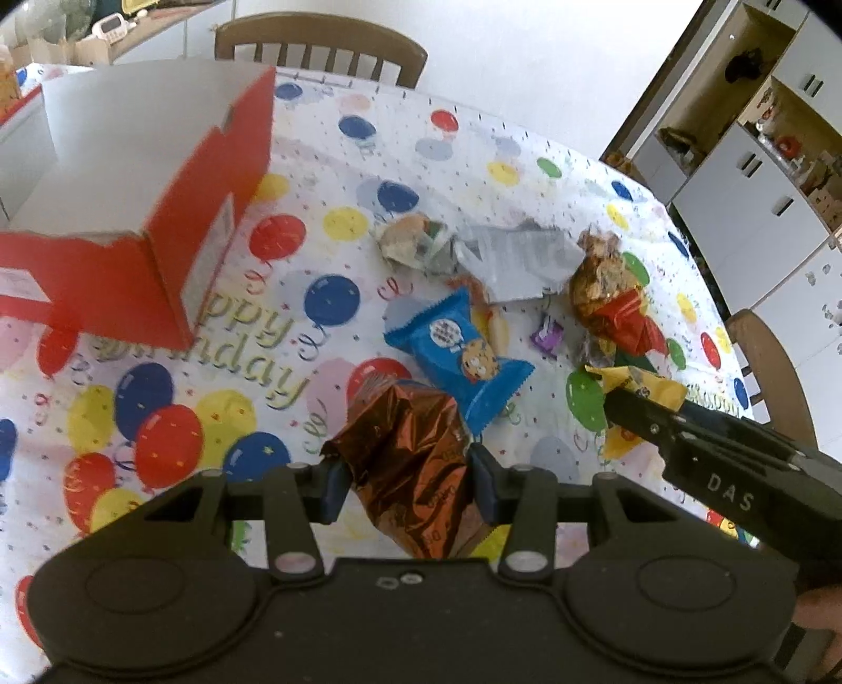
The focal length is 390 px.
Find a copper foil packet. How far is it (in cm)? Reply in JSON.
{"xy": [404, 438], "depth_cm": 12.5}
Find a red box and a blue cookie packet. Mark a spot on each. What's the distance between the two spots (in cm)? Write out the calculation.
Red box: at (132, 169), depth ≈ 14.4 cm
Blue cookie packet: at (451, 352), depth ≈ 23.5 cm
Gap in the image plane ≈ 19.0 cm
Depth gap = 23.5 − 14.4 = 9.1 cm
Distance = √(gap in the image plane² + depth gap²) = √(19.0² + 9.1²) = 21.1 cm
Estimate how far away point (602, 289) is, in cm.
26.7
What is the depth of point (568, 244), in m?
0.269
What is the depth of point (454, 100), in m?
1.014
